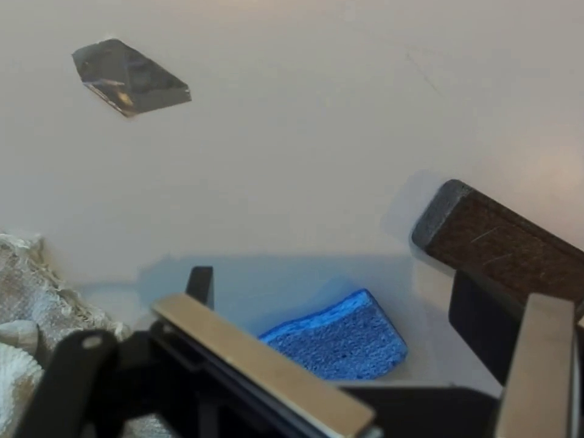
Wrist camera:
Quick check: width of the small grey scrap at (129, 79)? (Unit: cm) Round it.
About 4 cm.
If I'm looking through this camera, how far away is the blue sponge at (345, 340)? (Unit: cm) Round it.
About 32 cm.
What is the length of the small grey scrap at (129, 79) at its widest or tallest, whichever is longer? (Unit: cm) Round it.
About 6 cm.
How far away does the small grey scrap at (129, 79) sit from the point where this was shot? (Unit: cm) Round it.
About 29 cm.
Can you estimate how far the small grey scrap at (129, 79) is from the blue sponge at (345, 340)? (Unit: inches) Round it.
About 9 in.
